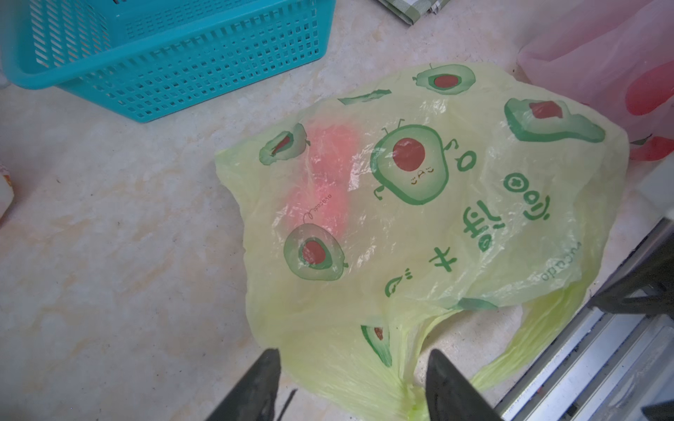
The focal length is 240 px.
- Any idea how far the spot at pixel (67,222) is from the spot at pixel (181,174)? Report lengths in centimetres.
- 13.8 centimetres.
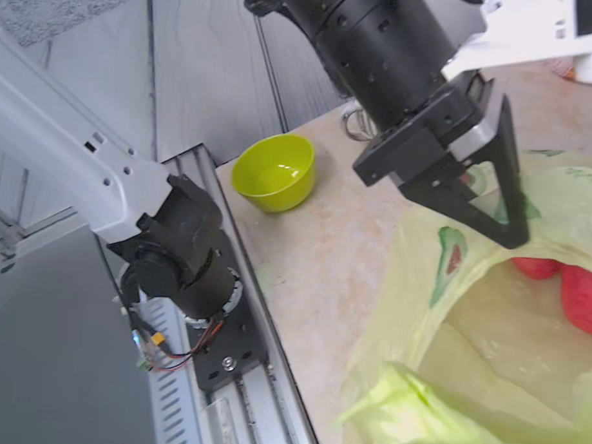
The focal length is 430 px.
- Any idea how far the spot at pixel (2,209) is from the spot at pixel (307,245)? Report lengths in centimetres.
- 42.8 centimetres.
